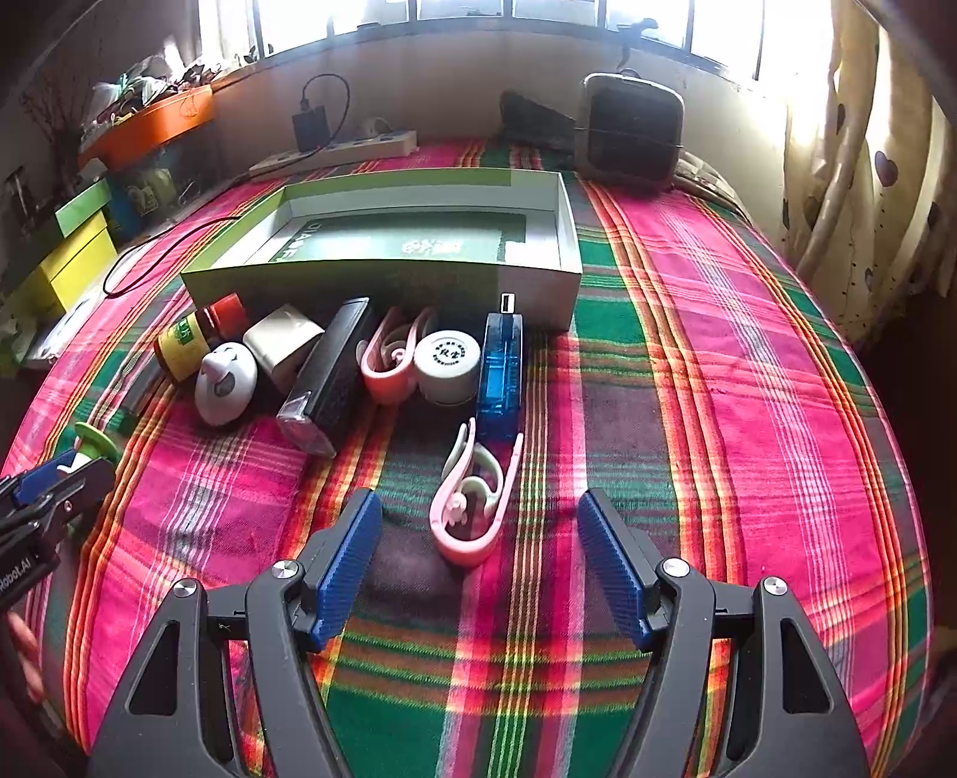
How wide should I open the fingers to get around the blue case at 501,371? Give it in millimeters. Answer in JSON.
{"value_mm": 15}
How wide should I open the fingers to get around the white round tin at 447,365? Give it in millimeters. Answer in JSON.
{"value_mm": 25}
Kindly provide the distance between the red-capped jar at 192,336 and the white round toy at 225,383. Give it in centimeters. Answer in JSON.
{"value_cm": 4.1}
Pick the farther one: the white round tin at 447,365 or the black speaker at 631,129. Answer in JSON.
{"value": "black speaker"}
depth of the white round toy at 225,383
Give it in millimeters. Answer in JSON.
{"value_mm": 137}
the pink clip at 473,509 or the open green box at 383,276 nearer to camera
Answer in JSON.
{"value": "pink clip"}
